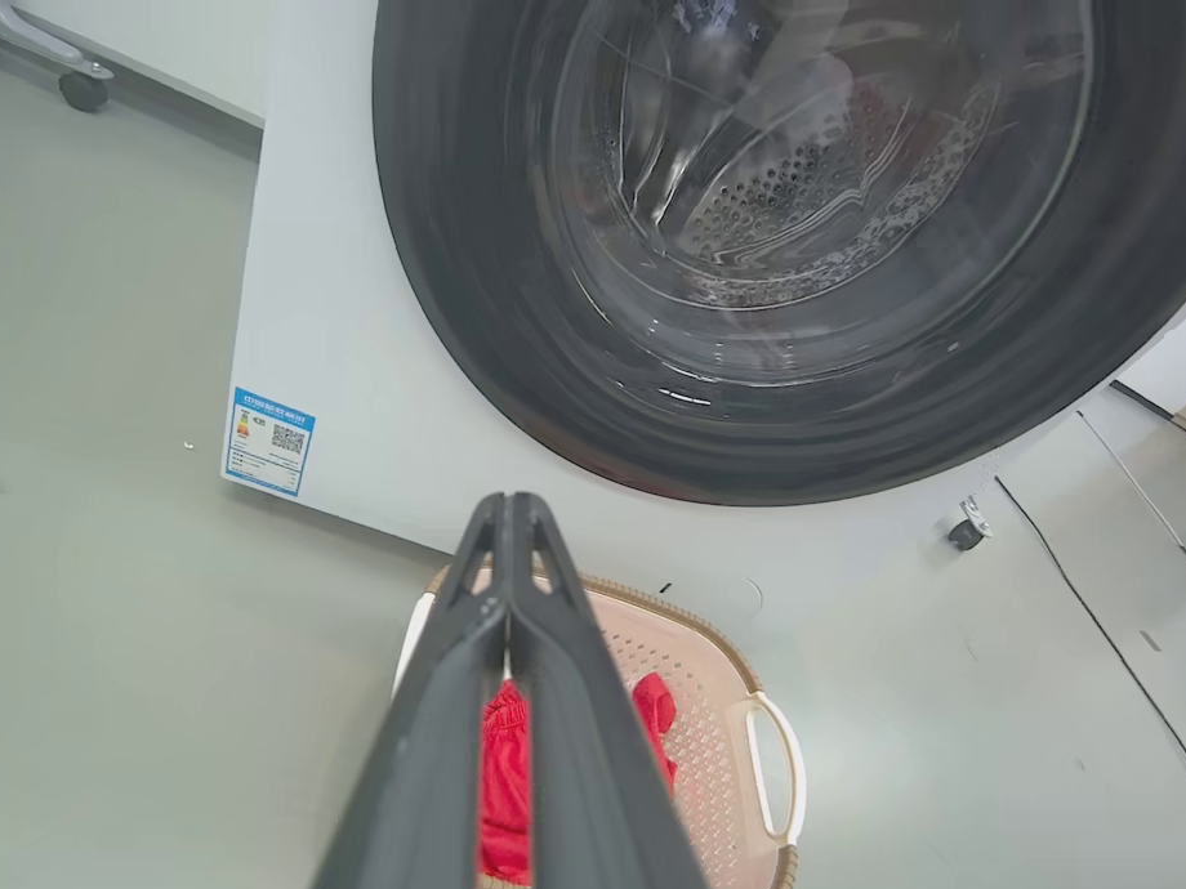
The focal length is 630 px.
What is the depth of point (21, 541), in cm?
49.6
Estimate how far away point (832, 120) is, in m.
0.375
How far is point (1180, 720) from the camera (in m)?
1.219
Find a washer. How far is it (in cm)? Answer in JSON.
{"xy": [707, 259], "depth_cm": 43.6}
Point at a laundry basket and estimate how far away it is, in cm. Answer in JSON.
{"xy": [667, 642], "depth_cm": 54.5}
